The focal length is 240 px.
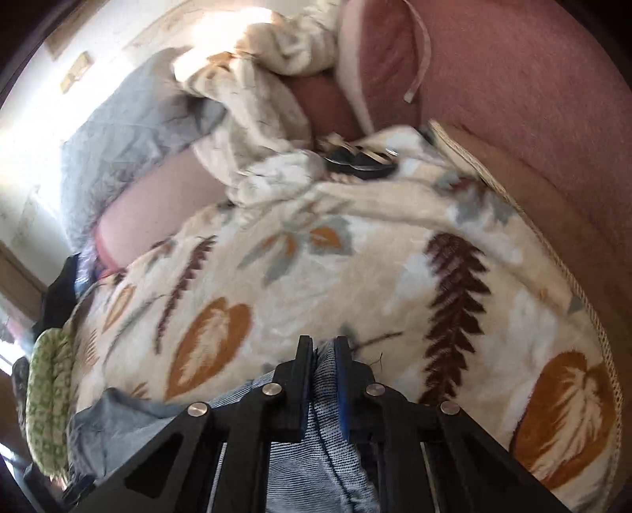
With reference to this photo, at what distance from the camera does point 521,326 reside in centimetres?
14.4

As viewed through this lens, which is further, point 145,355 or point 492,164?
point 145,355

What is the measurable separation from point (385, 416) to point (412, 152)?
1.177ft

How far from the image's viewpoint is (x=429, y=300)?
20.1 cm

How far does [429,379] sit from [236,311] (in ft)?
0.74

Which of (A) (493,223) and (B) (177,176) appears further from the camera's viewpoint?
(B) (177,176)

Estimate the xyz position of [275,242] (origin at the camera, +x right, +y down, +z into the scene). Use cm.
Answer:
(-6.0, -4.8, 32.5)

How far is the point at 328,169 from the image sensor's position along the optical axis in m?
0.36

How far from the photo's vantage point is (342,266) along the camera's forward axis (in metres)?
0.26

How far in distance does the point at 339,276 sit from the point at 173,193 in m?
0.44

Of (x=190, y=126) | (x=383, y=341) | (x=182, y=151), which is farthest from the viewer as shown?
(x=182, y=151)

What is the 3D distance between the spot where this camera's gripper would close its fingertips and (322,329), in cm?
10.1

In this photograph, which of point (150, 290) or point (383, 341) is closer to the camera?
point (383, 341)

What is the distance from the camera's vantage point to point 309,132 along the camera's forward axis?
40.2cm

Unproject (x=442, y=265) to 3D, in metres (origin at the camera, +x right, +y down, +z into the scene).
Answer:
(0.116, -0.012, 0.209)

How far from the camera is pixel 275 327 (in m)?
0.25

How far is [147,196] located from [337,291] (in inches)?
20.24

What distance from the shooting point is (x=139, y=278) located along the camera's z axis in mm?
464

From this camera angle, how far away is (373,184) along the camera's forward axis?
0.31 meters

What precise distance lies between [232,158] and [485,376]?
1.576ft

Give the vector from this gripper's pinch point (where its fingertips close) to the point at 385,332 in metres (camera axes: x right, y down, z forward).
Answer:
(0.056, 0.011, 0.073)

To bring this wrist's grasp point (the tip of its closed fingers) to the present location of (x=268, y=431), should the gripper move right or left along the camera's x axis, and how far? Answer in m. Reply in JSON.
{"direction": "left", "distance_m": 0.017}

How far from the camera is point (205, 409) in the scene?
6.4 cm

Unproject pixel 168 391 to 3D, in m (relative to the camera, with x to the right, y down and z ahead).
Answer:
(-0.205, 0.153, 0.255)

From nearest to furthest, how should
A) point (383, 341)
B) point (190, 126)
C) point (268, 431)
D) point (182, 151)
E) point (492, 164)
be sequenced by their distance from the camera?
point (268, 431) → point (383, 341) → point (492, 164) → point (190, 126) → point (182, 151)

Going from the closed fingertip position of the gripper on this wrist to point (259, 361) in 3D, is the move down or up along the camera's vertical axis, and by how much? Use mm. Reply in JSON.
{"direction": "down", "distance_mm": 49}

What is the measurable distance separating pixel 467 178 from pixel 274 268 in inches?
10.71
